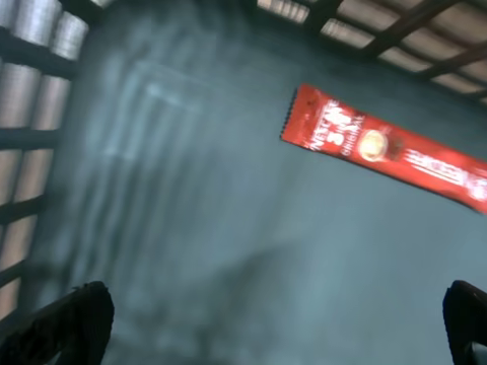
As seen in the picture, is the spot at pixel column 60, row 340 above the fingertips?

no

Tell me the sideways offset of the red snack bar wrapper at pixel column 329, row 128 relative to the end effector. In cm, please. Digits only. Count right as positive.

+2.9

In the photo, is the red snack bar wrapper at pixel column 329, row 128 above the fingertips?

yes

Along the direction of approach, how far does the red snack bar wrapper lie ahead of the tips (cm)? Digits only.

11.9

